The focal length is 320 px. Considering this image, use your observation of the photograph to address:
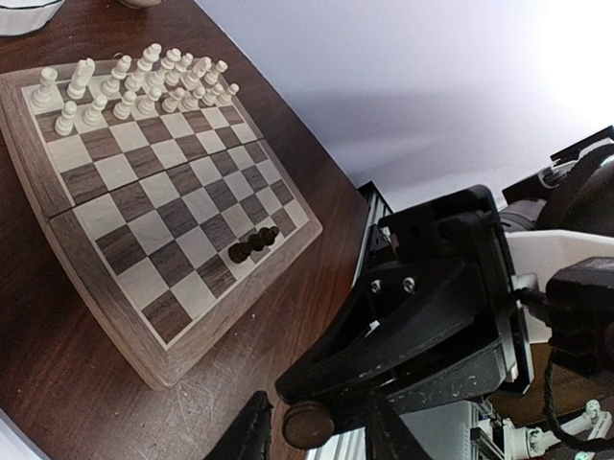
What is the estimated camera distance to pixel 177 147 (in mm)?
281

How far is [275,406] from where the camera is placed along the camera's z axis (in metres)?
0.277

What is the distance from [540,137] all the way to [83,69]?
2.366 ft

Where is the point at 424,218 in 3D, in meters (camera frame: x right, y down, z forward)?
(0.046, -0.009, 0.130)

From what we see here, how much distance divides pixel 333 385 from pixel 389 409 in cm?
2.2

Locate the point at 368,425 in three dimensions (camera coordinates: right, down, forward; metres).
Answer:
(0.015, 0.053, 0.081)

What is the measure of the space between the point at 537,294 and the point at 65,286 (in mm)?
273

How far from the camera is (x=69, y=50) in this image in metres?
0.233

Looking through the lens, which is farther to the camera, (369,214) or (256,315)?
(369,214)

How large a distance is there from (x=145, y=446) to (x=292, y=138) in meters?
0.471

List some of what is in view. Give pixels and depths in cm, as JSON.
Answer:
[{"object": "square wooden chessboard", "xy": [125, 206], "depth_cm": 21.8}]

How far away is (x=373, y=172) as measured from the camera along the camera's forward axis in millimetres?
673

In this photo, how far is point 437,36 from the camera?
0.470 meters

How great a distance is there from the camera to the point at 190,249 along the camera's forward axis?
0.252 metres

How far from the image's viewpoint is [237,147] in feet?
1.158

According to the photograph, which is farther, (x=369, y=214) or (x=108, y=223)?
(x=369, y=214)

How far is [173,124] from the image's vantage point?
0.288 metres

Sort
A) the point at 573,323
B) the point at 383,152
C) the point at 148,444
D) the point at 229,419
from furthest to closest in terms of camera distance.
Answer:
the point at 383,152
the point at 229,419
the point at 148,444
the point at 573,323
